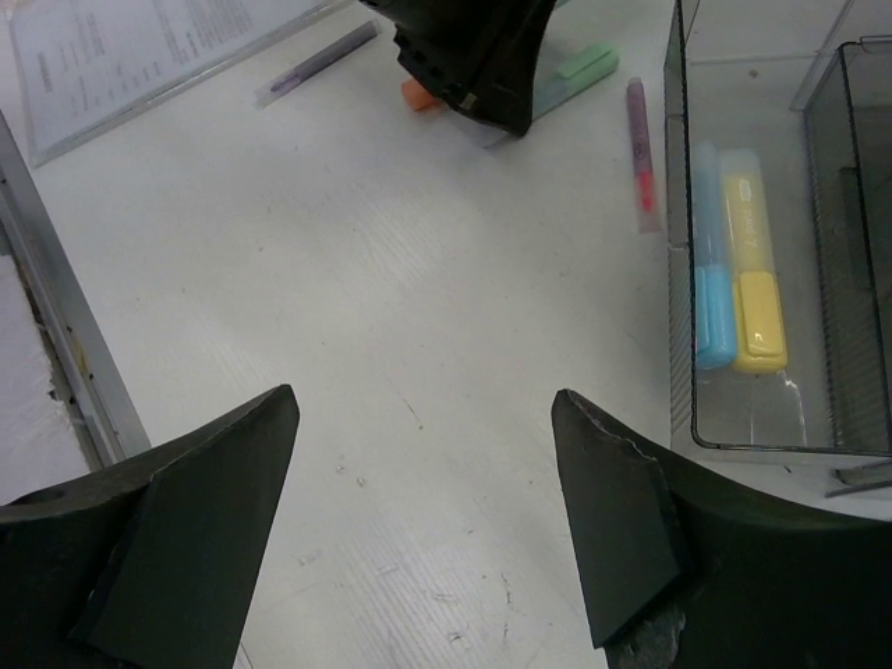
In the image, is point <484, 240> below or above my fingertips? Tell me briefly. In the image, point <484, 240> is above the fingertips.
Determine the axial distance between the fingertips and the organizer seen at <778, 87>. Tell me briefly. Looks like 11.2 inches.
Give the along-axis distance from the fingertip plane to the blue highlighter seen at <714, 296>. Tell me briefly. 3.7 inches in the pointing direction.
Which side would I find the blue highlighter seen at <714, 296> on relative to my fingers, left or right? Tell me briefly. Right, that's it.
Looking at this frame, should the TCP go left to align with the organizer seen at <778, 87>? nope
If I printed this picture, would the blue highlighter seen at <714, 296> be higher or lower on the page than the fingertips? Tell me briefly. In the picture, the blue highlighter seen at <714, 296> appears higher than the fingertips.
